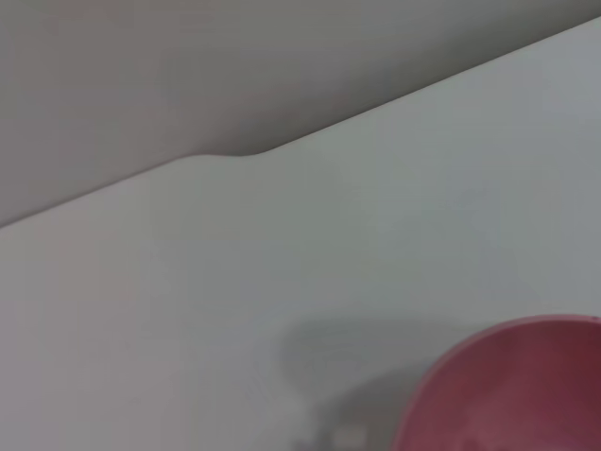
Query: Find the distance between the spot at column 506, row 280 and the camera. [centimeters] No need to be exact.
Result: 32 centimeters
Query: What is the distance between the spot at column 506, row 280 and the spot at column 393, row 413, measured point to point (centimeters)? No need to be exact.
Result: 10 centimeters
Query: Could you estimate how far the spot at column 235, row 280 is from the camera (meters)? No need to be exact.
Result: 0.35 meters
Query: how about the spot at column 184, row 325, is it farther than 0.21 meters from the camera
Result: Yes
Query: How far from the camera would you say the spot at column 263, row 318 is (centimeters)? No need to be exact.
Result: 33 centimeters
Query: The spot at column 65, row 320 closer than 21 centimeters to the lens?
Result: No
